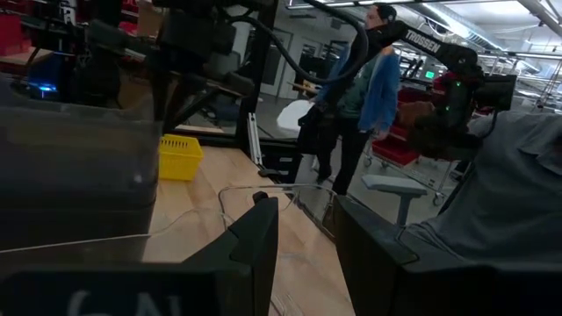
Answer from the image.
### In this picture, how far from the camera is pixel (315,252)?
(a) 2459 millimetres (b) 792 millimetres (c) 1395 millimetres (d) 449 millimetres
d

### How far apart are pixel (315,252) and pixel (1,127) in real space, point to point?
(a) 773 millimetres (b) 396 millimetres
b

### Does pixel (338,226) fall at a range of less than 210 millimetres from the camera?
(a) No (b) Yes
b

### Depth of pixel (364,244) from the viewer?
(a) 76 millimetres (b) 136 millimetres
a

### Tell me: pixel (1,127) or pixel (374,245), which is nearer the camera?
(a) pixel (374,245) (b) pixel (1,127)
a

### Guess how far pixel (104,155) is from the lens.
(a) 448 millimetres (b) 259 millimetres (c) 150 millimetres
b

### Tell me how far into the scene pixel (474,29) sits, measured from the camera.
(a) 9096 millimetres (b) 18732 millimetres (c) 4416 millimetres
c

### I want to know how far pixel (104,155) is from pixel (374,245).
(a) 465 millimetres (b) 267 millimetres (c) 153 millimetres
b

